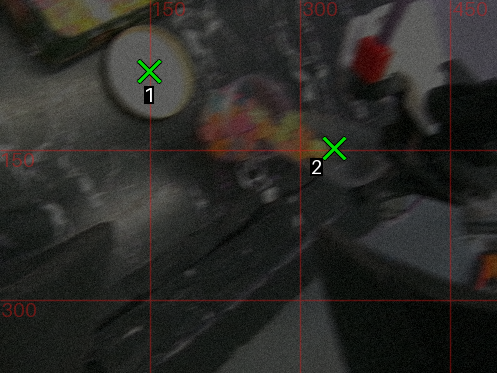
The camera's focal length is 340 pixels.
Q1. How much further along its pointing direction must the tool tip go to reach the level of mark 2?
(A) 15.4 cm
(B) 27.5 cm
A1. A

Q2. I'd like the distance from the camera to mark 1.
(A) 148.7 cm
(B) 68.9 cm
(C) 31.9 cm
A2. C

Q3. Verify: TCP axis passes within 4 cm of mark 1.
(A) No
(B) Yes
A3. A

